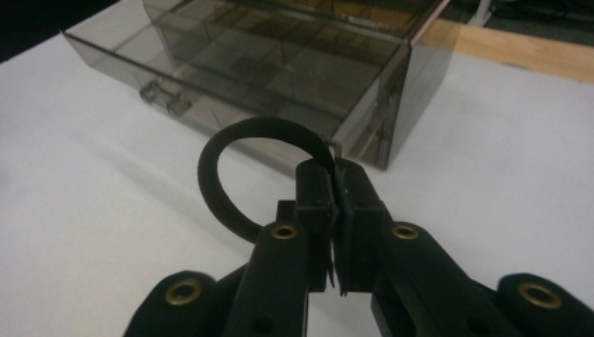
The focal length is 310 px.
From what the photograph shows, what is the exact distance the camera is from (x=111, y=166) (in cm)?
26.5

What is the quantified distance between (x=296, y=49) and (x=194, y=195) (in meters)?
0.133

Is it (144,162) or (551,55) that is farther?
(551,55)

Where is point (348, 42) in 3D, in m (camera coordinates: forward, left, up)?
(0.171, -0.029, 0.071)

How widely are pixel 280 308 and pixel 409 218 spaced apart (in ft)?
0.578

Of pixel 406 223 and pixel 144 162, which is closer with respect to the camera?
pixel 406 223

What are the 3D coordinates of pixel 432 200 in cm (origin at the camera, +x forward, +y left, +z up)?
(21.4, -9.6, -2.2)

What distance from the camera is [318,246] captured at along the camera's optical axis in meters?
0.079

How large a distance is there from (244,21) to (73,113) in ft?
0.749

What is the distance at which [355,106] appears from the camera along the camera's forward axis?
136 mm

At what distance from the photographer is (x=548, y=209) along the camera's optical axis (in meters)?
0.201

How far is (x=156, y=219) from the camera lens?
0.227 meters

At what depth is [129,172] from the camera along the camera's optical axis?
0.259 metres

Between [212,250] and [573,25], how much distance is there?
1.962m

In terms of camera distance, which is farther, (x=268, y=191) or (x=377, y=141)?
(x=268, y=191)

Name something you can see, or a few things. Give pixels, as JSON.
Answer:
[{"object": "black ring", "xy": [231, 174]}]

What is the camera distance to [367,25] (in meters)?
0.161

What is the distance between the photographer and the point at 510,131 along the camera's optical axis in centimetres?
24.3
